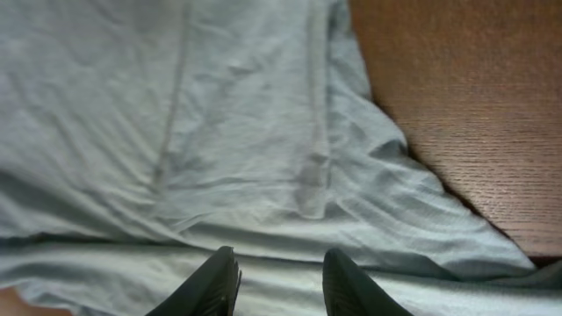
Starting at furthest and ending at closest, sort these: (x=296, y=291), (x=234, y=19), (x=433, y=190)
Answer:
1. (x=296, y=291)
2. (x=433, y=190)
3. (x=234, y=19)

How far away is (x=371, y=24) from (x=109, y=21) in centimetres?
14.8

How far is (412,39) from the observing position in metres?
0.146

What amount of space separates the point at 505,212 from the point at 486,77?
0.090m

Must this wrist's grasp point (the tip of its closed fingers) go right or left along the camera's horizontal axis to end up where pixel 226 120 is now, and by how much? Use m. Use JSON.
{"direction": "left", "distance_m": 0.032}

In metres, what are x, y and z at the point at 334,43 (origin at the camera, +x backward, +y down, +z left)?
(-0.152, -0.061, -0.030)

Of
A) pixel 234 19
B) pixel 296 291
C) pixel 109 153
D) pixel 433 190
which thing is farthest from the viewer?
pixel 296 291

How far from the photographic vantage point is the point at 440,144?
0.548 feet

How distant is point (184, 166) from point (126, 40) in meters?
0.086

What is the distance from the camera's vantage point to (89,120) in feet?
0.641

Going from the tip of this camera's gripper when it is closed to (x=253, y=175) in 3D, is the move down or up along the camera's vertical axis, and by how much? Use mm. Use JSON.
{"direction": "up", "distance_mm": 22}

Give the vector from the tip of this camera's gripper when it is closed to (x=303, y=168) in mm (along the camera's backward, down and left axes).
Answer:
(-91, -28, -16)

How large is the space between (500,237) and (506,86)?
0.100 meters

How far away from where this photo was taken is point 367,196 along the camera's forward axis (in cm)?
18.8

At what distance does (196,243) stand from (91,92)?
132mm

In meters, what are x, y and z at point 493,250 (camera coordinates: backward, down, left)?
(-0.189, 0.063, -0.144)

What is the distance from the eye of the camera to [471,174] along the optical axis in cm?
17.2

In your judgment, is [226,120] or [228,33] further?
[226,120]

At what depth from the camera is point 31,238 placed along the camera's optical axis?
9.95 inches

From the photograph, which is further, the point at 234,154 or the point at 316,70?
the point at 234,154

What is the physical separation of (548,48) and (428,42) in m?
0.057

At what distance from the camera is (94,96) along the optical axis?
0.187 metres

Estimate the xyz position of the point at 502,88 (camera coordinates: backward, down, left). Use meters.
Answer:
(-0.150, -0.037, -0.119)

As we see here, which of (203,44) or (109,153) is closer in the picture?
(203,44)

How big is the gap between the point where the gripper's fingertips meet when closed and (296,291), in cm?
15.6

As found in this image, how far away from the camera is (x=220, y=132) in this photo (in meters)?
0.184

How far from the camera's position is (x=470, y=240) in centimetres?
19.0
